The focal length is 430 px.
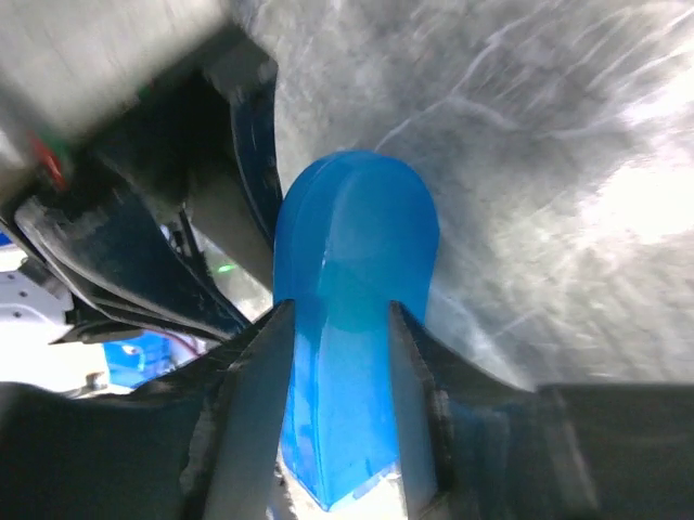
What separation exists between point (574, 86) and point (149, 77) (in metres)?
0.106

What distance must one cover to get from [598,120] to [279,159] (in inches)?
7.74

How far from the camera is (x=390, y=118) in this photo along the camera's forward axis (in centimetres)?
17.4

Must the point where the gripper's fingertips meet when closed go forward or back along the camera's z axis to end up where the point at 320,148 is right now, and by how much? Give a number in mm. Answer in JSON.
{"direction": "forward", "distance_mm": 76}

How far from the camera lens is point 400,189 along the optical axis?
147 mm

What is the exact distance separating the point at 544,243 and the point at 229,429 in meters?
0.101

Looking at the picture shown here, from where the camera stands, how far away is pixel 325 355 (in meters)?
0.145

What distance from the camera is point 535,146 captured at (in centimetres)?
12.4

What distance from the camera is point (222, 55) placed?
110 millimetres

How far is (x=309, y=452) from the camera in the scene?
0.157 meters

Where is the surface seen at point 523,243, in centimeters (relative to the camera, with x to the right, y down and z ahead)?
(5.3, -0.5, 13.3)

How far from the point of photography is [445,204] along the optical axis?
158 millimetres

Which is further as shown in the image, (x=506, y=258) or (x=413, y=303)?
(x=413, y=303)

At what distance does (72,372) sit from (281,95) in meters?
2.572

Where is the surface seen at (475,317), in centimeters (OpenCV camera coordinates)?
(4.4, 2.2, 15.6)

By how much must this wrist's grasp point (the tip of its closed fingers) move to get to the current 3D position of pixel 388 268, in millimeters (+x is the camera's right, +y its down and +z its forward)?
(17, -15, 3)

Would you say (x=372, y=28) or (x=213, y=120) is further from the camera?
(x=372, y=28)

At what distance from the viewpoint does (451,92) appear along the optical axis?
0.146m

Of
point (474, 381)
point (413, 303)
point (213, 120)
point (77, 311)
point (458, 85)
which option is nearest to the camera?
point (474, 381)

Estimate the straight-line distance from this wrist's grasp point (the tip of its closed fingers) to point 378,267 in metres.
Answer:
0.020

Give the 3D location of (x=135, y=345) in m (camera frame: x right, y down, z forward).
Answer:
(-0.374, 0.149, 0.720)

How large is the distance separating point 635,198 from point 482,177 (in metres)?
0.048

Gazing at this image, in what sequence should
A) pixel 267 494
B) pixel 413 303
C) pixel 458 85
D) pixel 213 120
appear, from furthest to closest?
pixel 413 303 > pixel 458 85 > pixel 213 120 > pixel 267 494

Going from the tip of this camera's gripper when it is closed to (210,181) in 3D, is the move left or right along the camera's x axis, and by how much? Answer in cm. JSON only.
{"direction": "left", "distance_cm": 4.5}

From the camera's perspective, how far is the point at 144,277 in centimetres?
12.0

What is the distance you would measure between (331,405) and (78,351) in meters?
2.600

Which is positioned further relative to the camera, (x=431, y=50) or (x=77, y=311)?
(x=77, y=311)
